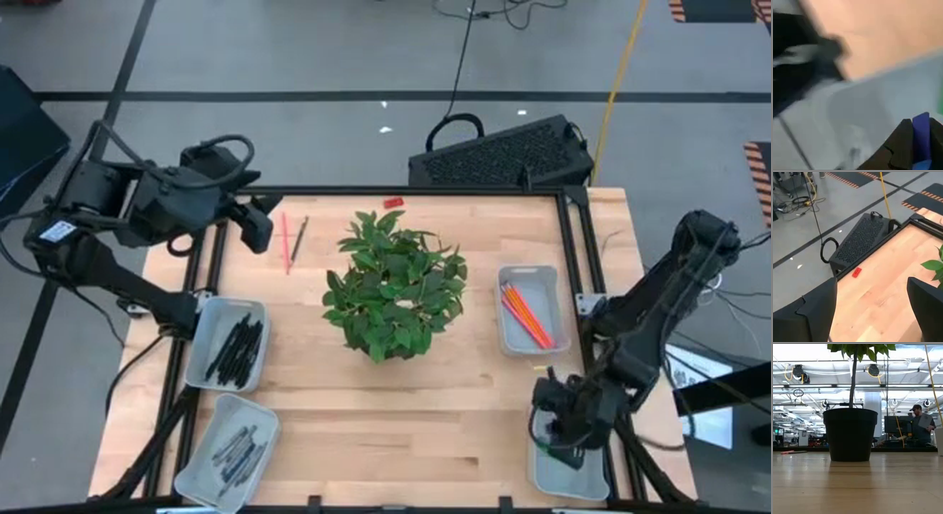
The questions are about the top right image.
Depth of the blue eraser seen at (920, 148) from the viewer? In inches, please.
3.3 in

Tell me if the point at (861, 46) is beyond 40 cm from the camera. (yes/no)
no

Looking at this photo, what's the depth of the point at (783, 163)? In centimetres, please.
185.9 cm

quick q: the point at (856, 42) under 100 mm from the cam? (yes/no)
no

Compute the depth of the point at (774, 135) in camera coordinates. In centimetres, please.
177.9 cm

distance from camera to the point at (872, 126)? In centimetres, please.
26.1 cm

